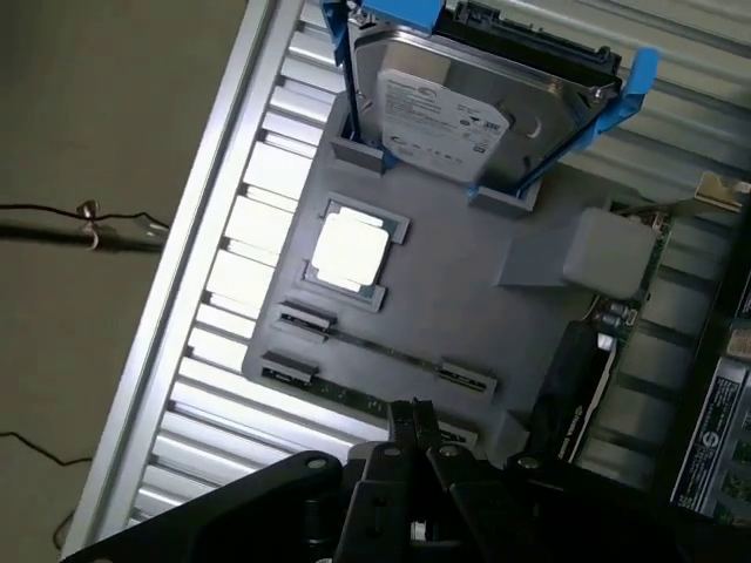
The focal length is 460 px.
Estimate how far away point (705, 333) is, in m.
0.294
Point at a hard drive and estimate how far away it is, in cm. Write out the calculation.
Location: (471, 102)
Edges: (353, 53), (578, 130)
Apparent span = √((578 - 353)² + (130 - 53)²) = 238 px
Real span ≈ 9.6 cm
Depth = focal length × real span / apparent span = 460 × 9.6 / 238 = 18.6 cm
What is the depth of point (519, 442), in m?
0.274
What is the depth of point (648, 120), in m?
0.310
